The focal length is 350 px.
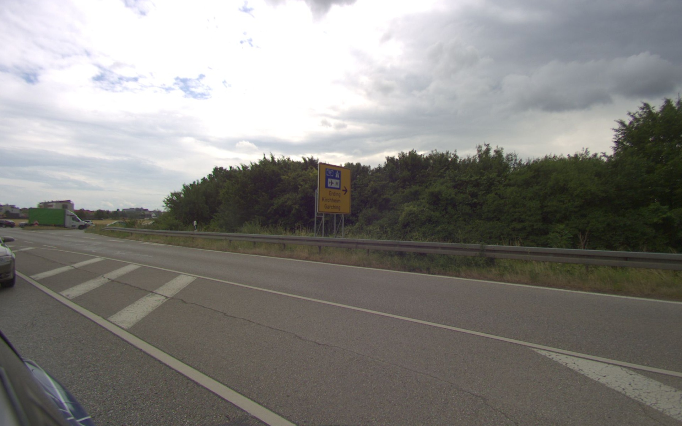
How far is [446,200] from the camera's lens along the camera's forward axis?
20.3 m

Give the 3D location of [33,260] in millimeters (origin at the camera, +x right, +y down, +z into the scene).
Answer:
(-11403, 1772, 13384)

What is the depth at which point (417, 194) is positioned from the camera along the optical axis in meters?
21.8

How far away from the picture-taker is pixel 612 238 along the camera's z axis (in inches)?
593

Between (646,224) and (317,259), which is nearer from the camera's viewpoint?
(317,259)

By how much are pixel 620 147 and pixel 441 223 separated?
10.0 metres

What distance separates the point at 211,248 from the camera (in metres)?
16.6

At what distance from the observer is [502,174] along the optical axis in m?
21.1

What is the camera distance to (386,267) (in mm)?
9999

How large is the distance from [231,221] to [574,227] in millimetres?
21424

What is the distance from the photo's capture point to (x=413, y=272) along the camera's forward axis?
9.34 metres

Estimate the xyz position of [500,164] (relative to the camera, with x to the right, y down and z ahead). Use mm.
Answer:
(9983, -2777, 21475)

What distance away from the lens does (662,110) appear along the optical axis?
18469 millimetres

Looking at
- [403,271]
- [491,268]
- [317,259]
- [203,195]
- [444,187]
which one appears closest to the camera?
[491,268]

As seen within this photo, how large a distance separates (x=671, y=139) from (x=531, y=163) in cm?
747

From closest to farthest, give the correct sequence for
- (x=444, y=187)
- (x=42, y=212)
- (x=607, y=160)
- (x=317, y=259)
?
1. (x=317, y=259)
2. (x=607, y=160)
3. (x=444, y=187)
4. (x=42, y=212)

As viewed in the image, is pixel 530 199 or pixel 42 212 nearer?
pixel 530 199

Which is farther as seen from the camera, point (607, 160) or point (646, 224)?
point (607, 160)

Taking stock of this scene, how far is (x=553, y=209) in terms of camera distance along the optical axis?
53.8ft

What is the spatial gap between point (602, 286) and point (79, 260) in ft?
52.5

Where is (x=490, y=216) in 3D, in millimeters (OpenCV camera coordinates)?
(7961, 230, 18244)

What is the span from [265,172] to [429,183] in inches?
495

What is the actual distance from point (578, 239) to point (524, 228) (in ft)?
7.34
